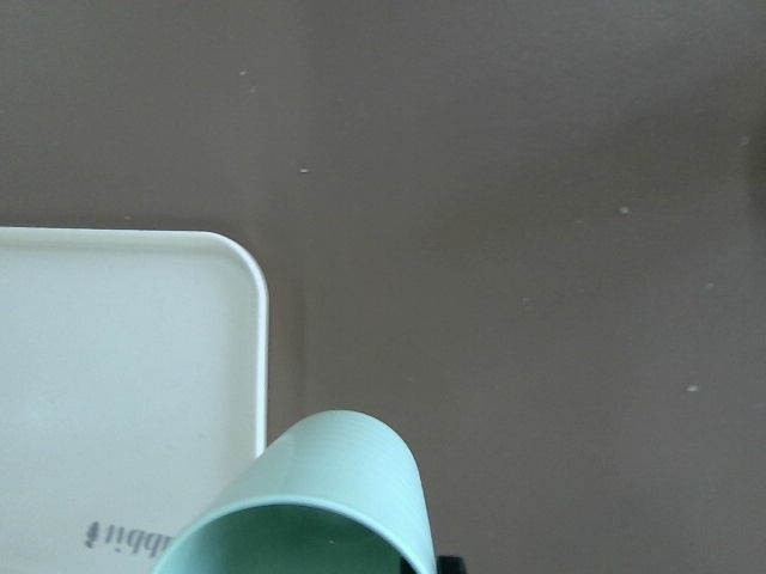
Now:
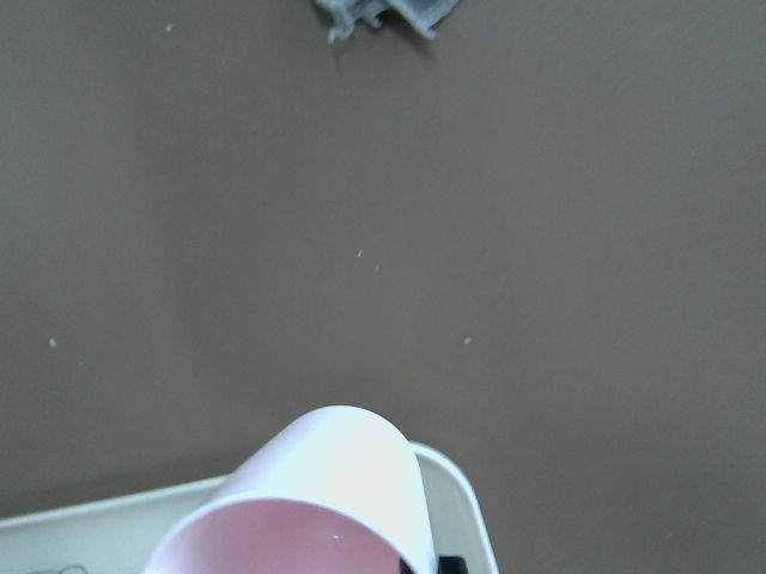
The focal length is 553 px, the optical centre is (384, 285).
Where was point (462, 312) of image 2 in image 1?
[310, 143]
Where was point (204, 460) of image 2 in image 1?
[73, 217]
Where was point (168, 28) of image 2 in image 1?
out of view
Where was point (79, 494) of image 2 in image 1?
out of view
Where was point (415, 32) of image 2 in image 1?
out of view
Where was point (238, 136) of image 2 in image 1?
out of view
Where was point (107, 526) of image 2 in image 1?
out of view
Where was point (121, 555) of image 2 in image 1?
out of view
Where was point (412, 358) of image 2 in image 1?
[260, 171]
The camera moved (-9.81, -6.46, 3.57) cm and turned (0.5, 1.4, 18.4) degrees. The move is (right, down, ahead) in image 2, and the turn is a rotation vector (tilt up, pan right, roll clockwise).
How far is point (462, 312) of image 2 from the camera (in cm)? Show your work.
Match in image 1: (310, 143)
Lens distortion: small
Corrected for the turn = (310, 143) rotated by (-0.5, -1.4, -18.4) degrees = (256, 180)
Shift in x = 256 - 462 = -206 px
Pixels from centre = 256 - 384 = -128 px
Depth = (focal length · move right - pixels from centre · move ahead) / shift = (553 · (-9.81) - (-128) · 3.57) / (-206) = (-5424.93 - (-456.96)) / (-206) = -4967.97 / (-206) = 24.1 cm
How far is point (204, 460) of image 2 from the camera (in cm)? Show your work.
Match in image 1: (73, 217)
Lens distortion: small
Corrected for the turn = (73, 217) rotated by (-0.5, -1.4, -18.4) degrees = (50, 326)
Shift in x = 50 - 204 = -154 px
Pixels from centre = 50 - 384 = -334 px
Depth = (focal length · move right - pixels from centre · move ahead) / shift = (553 · (-9.81) - (-334) · 3.57) / (-154) = (-5424.93 - (-1192.38)) / (-154) = -4232.55 / (-154) = 27.5 cm
